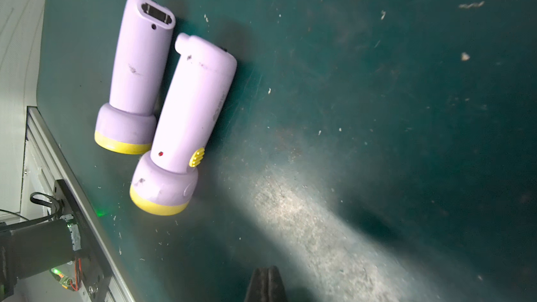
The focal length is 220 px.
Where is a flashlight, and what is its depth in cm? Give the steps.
Position in the image: (165, 177)
Endpoints: (155, 214), (209, 42)
Size in pixels = √((209 − 155)² + (214 − 42)²) = 180 px
Real size ≈ 11.9 cm
Distance = focal length × real size ÷ size in pixels = 220 × 11.9 ÷ 180 = 14.5 cm
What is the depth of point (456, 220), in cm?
9.9
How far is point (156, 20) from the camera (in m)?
0.167
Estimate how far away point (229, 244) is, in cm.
17.5
